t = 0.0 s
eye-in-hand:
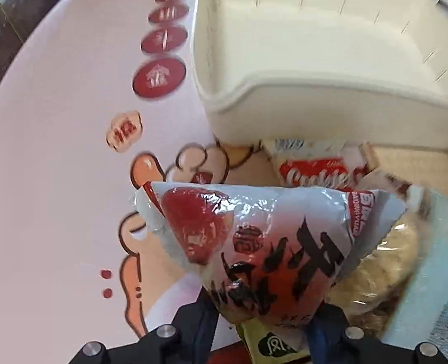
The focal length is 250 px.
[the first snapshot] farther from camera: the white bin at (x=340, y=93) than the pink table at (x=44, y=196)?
no

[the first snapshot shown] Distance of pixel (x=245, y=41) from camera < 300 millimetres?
yes

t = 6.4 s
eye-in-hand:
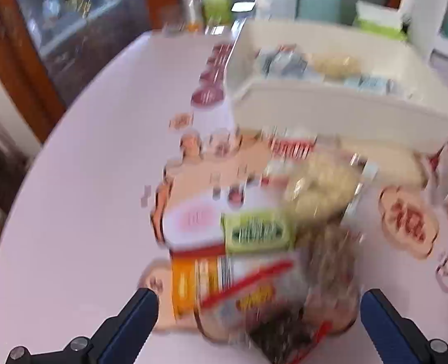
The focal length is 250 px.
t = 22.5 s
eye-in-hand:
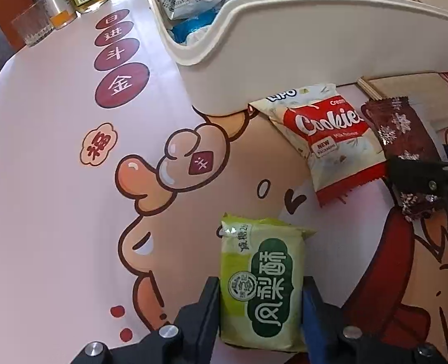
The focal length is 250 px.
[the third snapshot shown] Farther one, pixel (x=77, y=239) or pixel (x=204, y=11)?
pixel (x=204, y=11)

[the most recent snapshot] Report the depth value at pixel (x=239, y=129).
166 millimetres

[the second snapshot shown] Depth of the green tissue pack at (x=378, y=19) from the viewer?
468 millimetres

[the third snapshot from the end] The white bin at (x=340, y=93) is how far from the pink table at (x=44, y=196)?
244 millimetres

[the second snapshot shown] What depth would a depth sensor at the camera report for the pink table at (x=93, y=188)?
304 millimetres

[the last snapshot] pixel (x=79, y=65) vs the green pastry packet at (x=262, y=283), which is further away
pixel (x=79, y=65)

